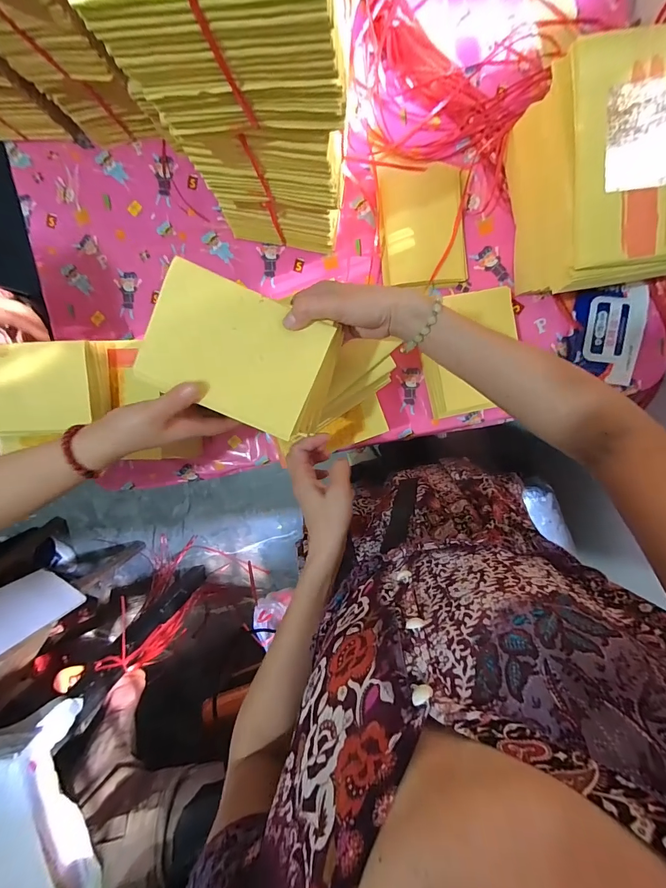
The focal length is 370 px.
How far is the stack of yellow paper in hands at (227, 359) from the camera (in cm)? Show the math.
Edge pixels: (150, 317), (328, 389)
Real span ≈ 18.6 cm
Span in pixels = √((328 − 150)² + (389 − 317)²) = 192 px
Depth = focal length × real span / span in pixels = 370 × 18.6 / 192 = 35.8 cm
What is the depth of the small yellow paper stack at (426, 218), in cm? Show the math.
Edge pixels: (427, 165), (427, 286)
Real span ≈ 18.7 cm
Span in pixels = 286 − 165 = 121 px
Depth = focal length × real span / span in pixels = 370 × 18.7 / 121 = 57.2 cm
